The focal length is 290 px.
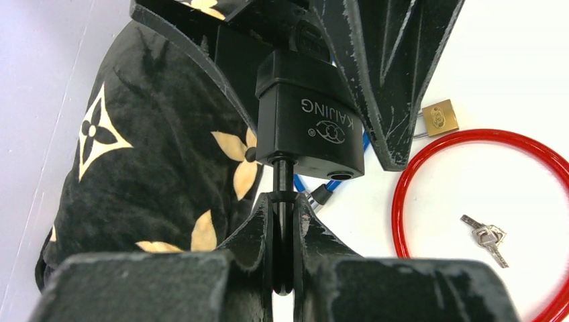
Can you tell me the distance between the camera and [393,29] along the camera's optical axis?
0.103 meters

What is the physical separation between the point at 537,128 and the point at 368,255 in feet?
0.712

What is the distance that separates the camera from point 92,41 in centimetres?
58.3

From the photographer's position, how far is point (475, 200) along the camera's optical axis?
0.294m

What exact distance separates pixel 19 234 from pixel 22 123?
19.6 centimetres

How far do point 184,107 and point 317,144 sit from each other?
367 millimetres

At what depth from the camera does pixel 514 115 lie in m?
0.290

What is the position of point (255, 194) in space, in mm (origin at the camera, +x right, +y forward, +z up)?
(-57, 494, -54)

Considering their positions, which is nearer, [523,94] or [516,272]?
[516,272]

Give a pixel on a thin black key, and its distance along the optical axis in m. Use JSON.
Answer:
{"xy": [284, 178], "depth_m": 0.116}

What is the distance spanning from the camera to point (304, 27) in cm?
16.1

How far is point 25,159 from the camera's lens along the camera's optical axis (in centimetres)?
51.3

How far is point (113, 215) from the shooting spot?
0.404 m

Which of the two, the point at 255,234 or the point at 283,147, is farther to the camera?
the point at 283,147

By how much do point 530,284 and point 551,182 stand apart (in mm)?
93

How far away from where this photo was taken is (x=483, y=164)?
0.297 meters

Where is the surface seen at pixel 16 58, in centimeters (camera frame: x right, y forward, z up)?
(-47.3, 49.9, 18.0)

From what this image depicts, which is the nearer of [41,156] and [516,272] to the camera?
[516,272]
